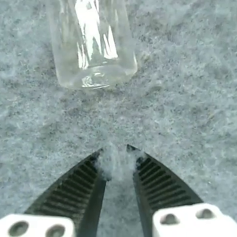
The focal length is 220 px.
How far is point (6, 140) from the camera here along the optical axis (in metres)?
0.141

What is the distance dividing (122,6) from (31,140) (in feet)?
0.329

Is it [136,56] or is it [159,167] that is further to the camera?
[136,56]

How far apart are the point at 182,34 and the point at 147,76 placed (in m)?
0.033

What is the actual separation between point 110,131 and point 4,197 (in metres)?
0.076

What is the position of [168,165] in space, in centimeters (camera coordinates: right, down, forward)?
(3.0, 2.8, 13.1)

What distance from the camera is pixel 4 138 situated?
141mm

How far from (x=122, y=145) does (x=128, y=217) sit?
4.2cm

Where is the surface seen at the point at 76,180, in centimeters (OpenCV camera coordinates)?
(-1.9, 2.8, 10.3)

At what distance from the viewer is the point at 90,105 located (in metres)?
0.138

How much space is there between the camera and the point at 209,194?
128 millimetres

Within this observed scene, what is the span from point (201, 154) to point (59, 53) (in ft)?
0.346

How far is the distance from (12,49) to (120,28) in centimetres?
7.0

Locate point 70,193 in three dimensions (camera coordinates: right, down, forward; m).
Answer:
(-0.020, 0.032, 0.095)

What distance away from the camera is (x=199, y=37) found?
0.442 feet

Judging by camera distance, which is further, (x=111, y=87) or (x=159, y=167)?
(x=111, y=87)

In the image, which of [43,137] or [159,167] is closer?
[159,167]

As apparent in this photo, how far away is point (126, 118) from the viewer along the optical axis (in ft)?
0.444

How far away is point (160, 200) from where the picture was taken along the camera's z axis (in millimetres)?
90

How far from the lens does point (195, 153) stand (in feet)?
0.427

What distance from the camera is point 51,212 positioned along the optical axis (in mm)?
82
